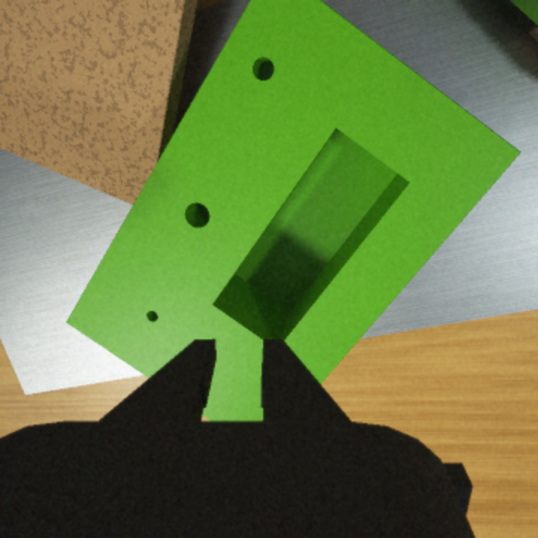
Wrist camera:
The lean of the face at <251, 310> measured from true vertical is 0 deg.
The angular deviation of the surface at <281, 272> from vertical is 90 deg.
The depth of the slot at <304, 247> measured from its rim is 0.054 meters.
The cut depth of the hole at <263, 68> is 0.015 meters.
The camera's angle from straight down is 20 deg.
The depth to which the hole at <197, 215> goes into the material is 0.023 meters.
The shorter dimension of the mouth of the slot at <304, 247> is 0.043 meters.
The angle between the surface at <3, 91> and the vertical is 72 deg.
